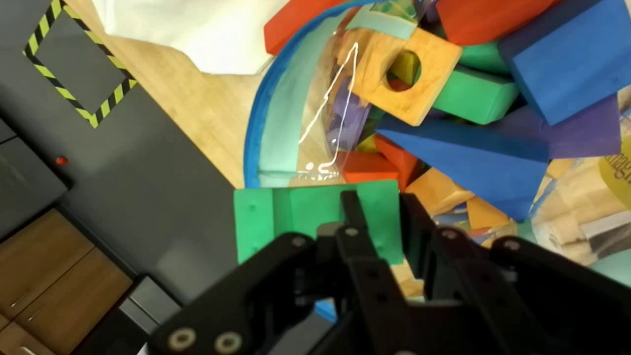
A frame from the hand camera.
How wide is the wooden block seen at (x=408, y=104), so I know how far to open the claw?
Roughly 7.6 centimetres
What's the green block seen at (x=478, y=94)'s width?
Roughly 4.2 centimetres
